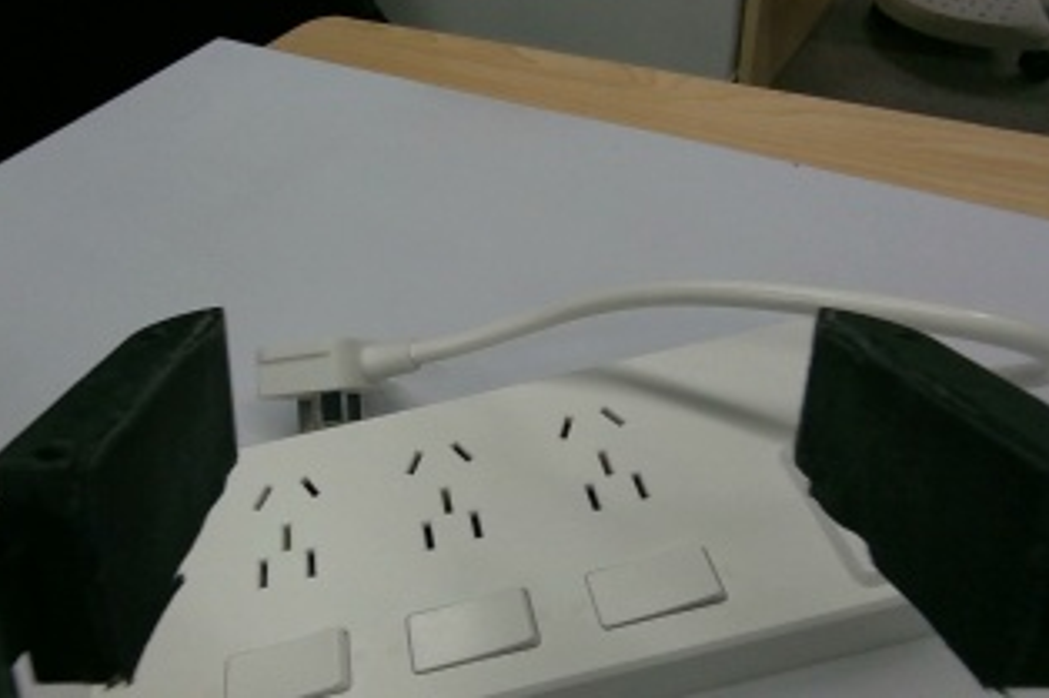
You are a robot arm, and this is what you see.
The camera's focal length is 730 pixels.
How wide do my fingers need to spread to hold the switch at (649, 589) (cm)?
1.1cm, roughly.
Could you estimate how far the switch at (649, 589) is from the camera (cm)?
It's 16.8cm away.
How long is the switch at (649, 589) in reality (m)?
I make the switch at (649, 589) about 0.028m.
